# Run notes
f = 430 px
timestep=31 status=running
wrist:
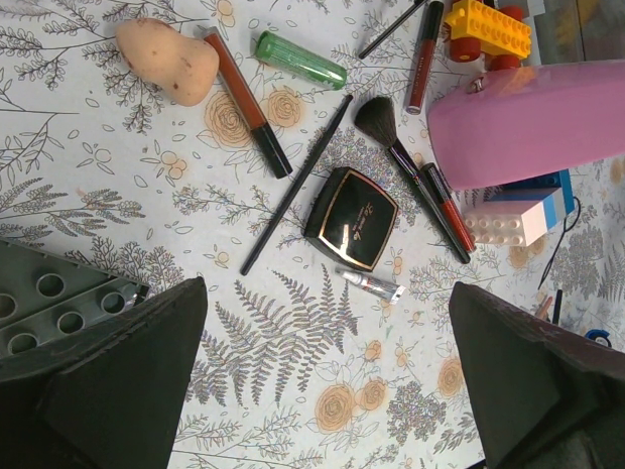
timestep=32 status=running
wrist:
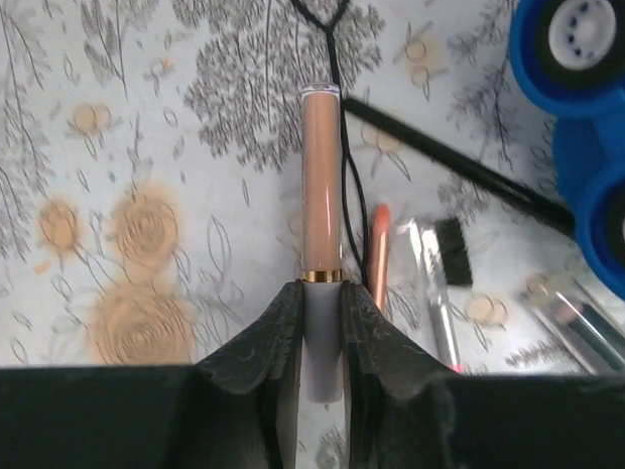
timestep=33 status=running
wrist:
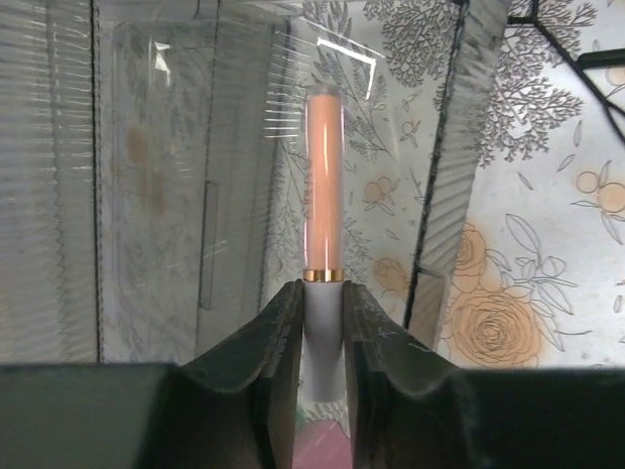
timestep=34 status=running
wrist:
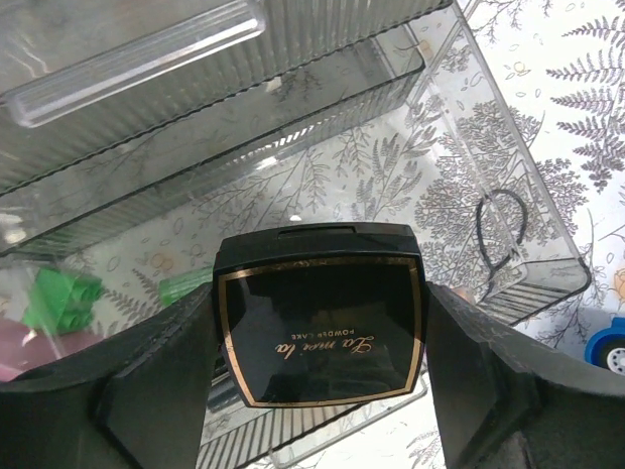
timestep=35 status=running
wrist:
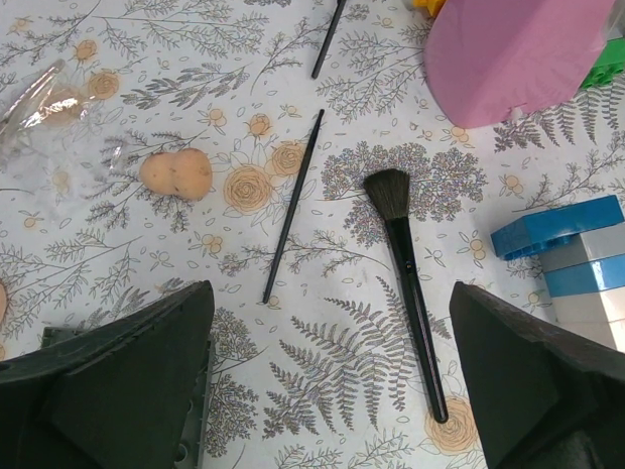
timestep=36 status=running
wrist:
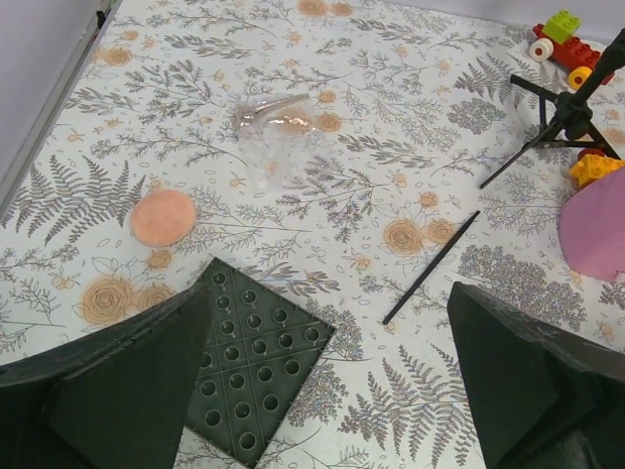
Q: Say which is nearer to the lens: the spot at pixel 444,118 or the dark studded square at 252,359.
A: the dark studded square at 252,359
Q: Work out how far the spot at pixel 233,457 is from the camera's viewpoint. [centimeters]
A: 32.4cm
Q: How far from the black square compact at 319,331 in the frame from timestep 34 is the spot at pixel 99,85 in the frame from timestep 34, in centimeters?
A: 9.3cm
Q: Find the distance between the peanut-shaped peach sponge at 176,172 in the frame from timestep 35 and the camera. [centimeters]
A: 32.2cm
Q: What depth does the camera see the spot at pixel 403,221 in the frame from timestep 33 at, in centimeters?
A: 21.8cm
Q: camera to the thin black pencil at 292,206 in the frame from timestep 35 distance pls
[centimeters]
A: 34.6cm
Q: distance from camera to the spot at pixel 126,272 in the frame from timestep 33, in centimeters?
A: 19.8cm
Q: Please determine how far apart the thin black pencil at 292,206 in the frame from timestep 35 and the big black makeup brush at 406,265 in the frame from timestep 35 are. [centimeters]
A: 10.0cm
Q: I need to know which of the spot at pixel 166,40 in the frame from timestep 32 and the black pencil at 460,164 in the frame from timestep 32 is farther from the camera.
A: the spot at pixel 166,40 in the frame from timestep 32
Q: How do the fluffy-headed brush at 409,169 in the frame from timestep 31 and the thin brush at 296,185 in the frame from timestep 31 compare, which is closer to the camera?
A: the thin brush
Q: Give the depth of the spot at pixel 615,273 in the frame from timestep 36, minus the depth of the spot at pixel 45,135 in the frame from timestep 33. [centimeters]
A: 25.5cm
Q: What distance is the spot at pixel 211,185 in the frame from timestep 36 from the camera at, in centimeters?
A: 44.6cm
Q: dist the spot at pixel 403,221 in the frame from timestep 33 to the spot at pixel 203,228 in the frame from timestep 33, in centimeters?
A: 10.4cm
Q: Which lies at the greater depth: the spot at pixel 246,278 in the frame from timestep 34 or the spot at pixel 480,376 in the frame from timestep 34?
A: the spot at pixel 246,278 in the frame from timestep 34
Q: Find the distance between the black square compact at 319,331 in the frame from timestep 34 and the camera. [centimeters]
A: 13.5cm
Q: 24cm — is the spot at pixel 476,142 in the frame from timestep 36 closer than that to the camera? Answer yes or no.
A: no
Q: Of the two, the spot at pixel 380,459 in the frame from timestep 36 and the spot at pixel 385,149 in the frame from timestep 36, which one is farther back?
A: the spot at pixel 385,149 in the frame from timestep 36
